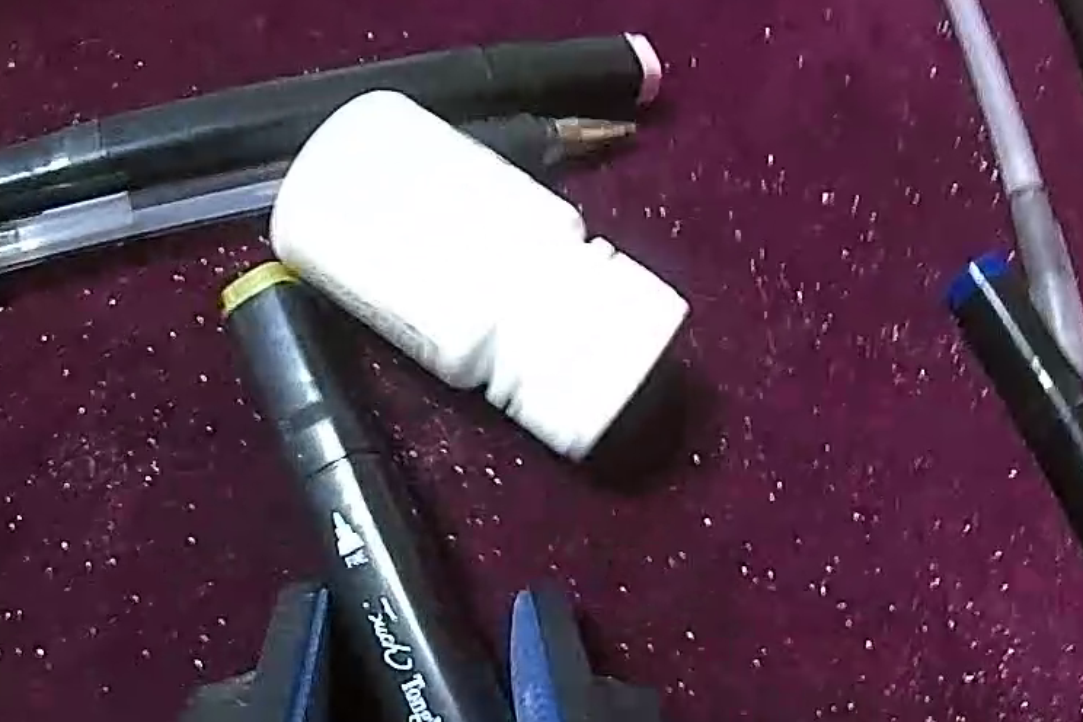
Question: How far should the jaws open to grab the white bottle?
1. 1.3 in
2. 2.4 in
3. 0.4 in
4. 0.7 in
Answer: 1.

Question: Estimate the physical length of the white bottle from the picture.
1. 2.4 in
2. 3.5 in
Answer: 1.

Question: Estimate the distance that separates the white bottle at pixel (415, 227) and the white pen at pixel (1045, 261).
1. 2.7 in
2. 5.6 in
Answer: 2.

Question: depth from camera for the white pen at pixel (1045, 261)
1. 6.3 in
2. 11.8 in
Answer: 1.

